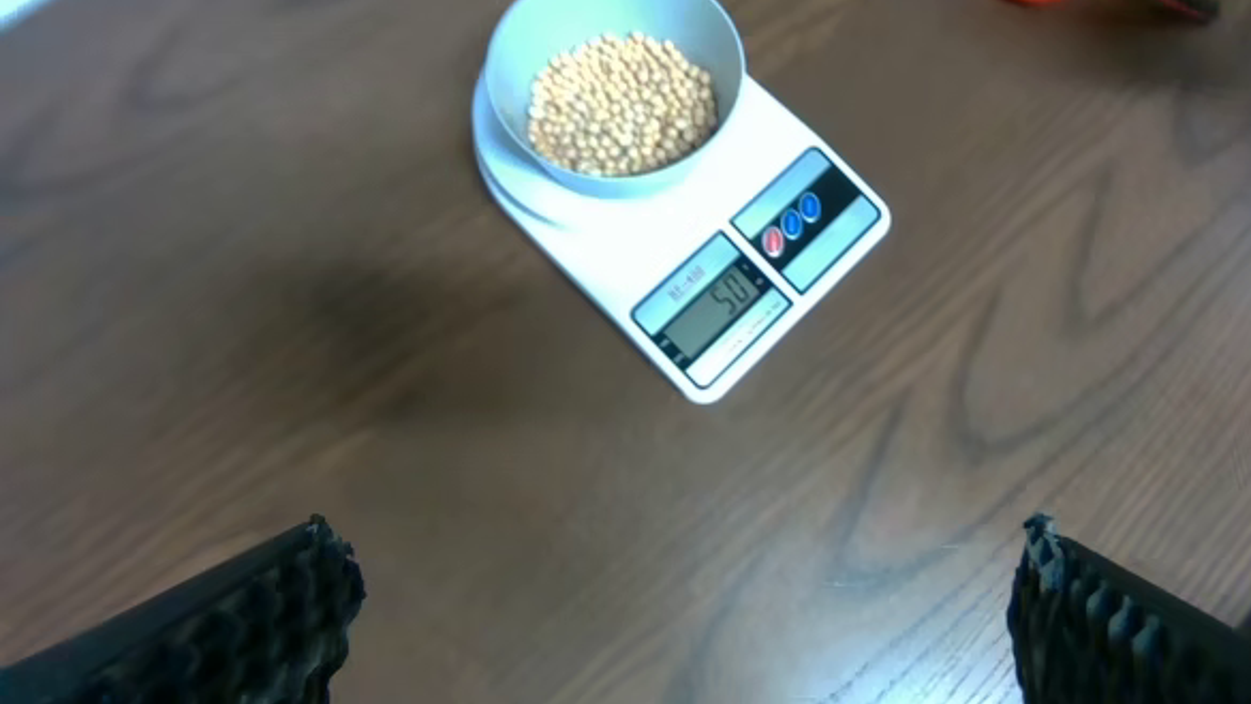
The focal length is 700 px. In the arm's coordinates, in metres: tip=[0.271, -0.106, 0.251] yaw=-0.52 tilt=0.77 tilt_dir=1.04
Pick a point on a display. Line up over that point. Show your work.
Display: pixel (723, 302)
Going straight down, the gripper lands at: (678, 561)
Gap right in the image ≈ 0.021 m
Gap up in the image ≈ 0.127 m
Image right, in the arm's axes = (cos(yaw), sin(yaw)) = (cos(-0.52), sin(-0.52)) = (0.868, -0.497)
Image up, in the arm's axes = (-sin(yaw), cos(yaw)) = (0.497, 0.868)
Move = gap right × image right + gap up × image up = 0.021 × (0.868, -0.497) + 0.127 × (0.497, 0.868) = (0.081, 0.100) m
Goal = tip + move = (0.271, -0.106) + (0.081, 0.100) = (0.352, -0.006) m
Length of the move = √(0.081² + 0.100²) = 0.129 m
Lined up to begin with (within 0.02 m)? 0.129 ≥ 0.02, so no
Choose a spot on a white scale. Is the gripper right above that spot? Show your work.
White scale: pixel (706, 262)
Going straight down, the gripper lands at: (678, 561)
Gap right in the image ≈ 0.012 m
Gap up in the image ≈ 0.148 m
Image right, in the arm's axes = (cos(yaw), sin(yaw)) = (cos(-0.52), sin(-0.52)) = (0.868, -0.497)
Image up, in the arm's axes = (-sin(yaw), cos(yaw)) = (0.497, 0.868)
Move = gap right × image right + gap up × image up = 0.012 × (0.868, -0.497) + 0.148 × (0.497, 0.868) = (0.084, 0.122) m
Goal = tip + move = (0.271, -0.106) + (0.084, 0.122) = (0.355, 0.016) m
Length of the move = √(0.084² + 0.122²) = 0.148 m
Lined up (within 0.02 m)? 0.148 ≥ 0.02, so no
